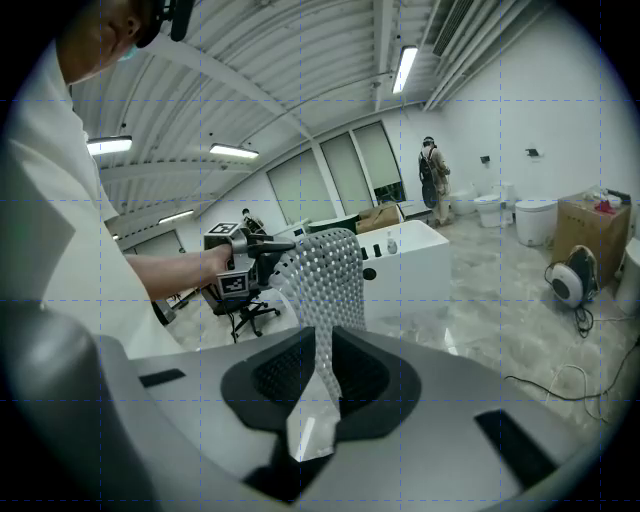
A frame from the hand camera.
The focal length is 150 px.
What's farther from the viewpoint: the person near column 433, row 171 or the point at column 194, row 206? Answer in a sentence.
That's the point at column 194, row 206.
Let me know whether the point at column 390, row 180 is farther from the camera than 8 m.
No.
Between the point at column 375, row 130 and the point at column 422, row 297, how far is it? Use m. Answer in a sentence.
The distance is about 3.91 m.
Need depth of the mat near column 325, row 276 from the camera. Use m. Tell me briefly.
Estimated at 0.36 m.
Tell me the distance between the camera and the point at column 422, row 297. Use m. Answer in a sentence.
Its depth is about 1.03 m.
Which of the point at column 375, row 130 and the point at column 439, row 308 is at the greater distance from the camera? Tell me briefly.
Looks like the point at column 375, row 130.
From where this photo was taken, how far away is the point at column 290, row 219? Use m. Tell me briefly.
Maybe 4.45 m.
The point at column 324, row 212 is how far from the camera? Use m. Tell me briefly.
About 4.11 m from the camera.
